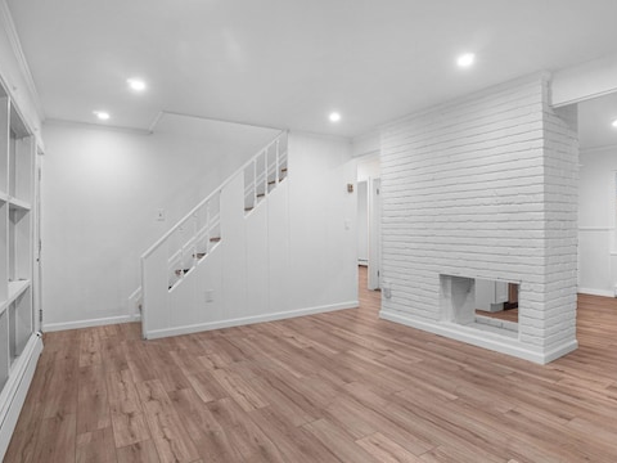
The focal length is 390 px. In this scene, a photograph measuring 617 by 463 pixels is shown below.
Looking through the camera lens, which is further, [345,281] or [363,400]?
[345,281]

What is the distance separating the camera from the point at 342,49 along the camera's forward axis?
294 centimetres

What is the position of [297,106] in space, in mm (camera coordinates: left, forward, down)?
(113, 4305, -1388)

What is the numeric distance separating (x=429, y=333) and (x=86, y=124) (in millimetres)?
4872

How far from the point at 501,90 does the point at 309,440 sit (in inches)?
133

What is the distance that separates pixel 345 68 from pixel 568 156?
7.32 feet

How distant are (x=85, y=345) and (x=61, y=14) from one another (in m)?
3.15

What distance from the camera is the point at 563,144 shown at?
3420 mm

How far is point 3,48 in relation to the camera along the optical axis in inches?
100

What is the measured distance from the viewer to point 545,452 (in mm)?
1991

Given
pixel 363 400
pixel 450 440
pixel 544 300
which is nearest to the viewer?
pixel 450 440

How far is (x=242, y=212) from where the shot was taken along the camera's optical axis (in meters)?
4.93

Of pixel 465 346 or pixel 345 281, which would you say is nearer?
pixel 465 346

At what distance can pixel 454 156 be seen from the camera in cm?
401

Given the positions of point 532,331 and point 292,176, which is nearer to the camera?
point 532,331

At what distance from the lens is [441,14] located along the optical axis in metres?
2.41

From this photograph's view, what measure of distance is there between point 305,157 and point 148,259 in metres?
2.42

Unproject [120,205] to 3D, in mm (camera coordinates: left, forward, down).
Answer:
(2436, 5211, -343)

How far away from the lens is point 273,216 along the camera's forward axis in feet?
16.9

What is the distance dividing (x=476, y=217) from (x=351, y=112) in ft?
6.15

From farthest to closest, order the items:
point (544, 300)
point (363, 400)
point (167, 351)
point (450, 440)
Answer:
point (167, 351) → point (544, 300) → point (363, 400) → point (450, 440)

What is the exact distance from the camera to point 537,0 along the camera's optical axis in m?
2.24

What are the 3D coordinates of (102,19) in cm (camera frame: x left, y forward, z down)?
(132, 258, -136)
